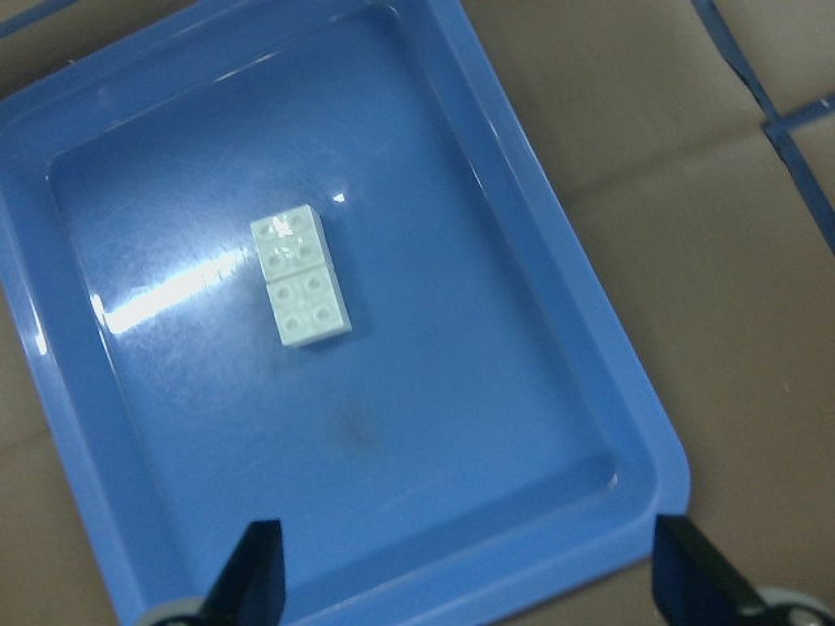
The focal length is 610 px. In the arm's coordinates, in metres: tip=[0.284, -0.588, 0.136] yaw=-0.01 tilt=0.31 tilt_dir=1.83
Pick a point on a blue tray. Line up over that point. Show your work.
Blue tray: pixel (462, 457)
Spot straight below the gripper: (470, 482)
Offset right in the picture ≈ -0.003 m
Offset up in the picture ≈ 0.012 m
Picture right, in the arm's axes = (cos(yaw), sin(yaw)) = (cos(-0.01), sin(-0.01)) = (1.000, -0.010)
Picture up, in the arm's axes = (-sin(yaw), cos(yaw)) = (0.010, 1.000)
Move = offset right * picture right + offset up * picture up = -0.003 * (1.000, -0.010) + 0.012 * (0.010, 1.000) = (-0.003, 0.012) m
New position = tip + move = (0.284, -0.588) + (-0.003, 0.012) = (0.281, -0.576) m
Length of the move = sqrt((-0.003)^2 + 0.012^2) = 0.012 m
Lined up before moving (within 0.02 m)? 0.012 < 0.02, so yes
